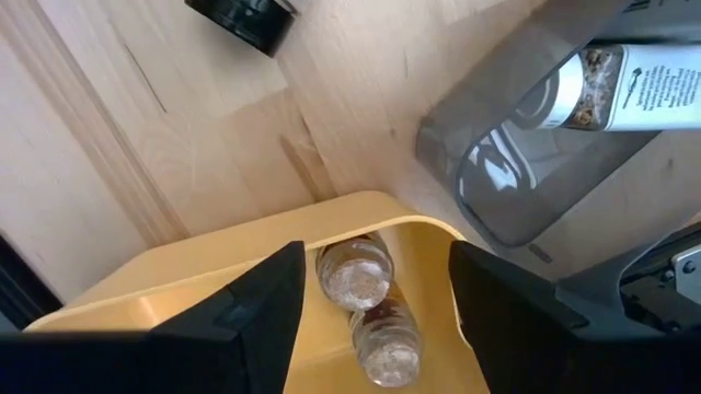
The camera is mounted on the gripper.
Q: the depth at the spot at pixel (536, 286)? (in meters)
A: roughly 0.071 m
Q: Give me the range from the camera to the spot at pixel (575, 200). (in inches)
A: roughly 9.8 in
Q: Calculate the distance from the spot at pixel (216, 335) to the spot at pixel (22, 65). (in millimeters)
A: roughly 210 mm
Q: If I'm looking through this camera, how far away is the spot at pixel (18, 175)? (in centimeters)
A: roughly 19.6 cm
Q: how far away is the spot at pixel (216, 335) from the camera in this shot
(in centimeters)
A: roughly 5.5 cm
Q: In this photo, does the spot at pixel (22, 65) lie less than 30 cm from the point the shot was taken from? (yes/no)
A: yes
